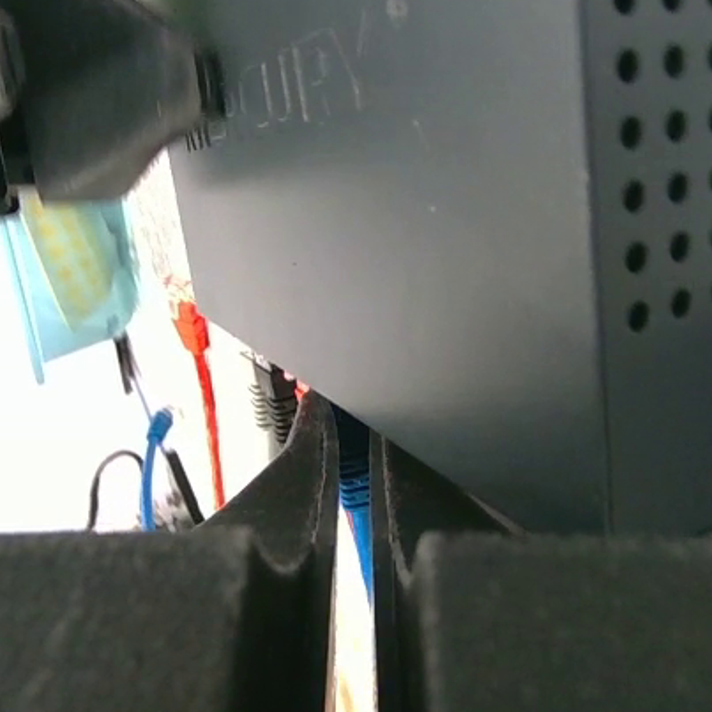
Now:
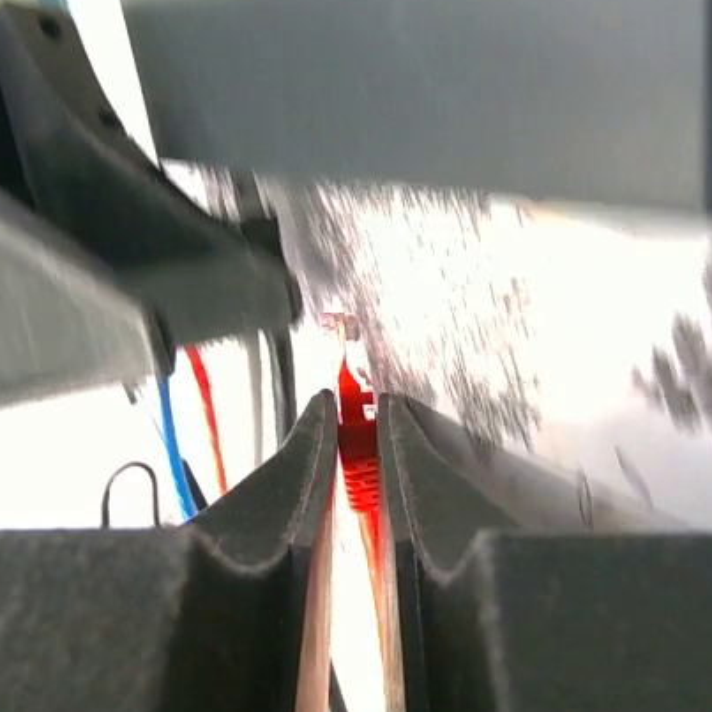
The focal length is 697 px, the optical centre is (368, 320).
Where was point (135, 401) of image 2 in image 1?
[129, 390]
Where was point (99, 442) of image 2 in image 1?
[93, 428]
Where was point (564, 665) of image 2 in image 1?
on the gripper
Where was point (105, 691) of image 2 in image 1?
on the gripper
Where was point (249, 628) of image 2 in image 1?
on the gripper
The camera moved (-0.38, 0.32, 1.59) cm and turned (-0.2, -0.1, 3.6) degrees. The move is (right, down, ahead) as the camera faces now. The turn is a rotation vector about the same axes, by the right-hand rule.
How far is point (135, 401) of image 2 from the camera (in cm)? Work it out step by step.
Same point in image 1: (129, 390)
Lens distortion: small
Without the rotation = (129, 390) rotated by (0.2, 0.1, -3.6) degrees = (135, 402)
Disparity in y = 402 - 401 = 1 px, too small to triangulate
Depth by eye: about 75.7 cm
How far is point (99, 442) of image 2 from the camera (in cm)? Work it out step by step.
Same point in image 1: (93, 428)
Lens distortion: small
Without the rotation = (93, 428) rotated by (0.2, 0.1, -3.6) degrees = (102, 442)
Disparity in x = 102 - 99 = 3 px, too small to triangulate
Depth by eye: about 76.0 cm
